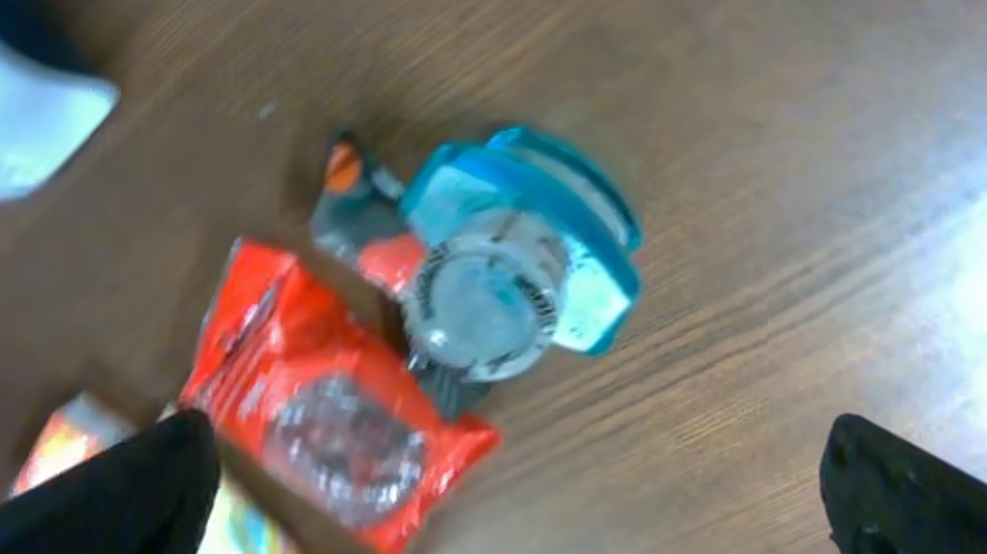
For alignment with the packet at column 304, row 391, is a rightward move of the end effector required? (yes/no) -> no
What's the depth of the packet at column 304, row 391 in this frame, in cm? Leave out the unit. -> 30.0
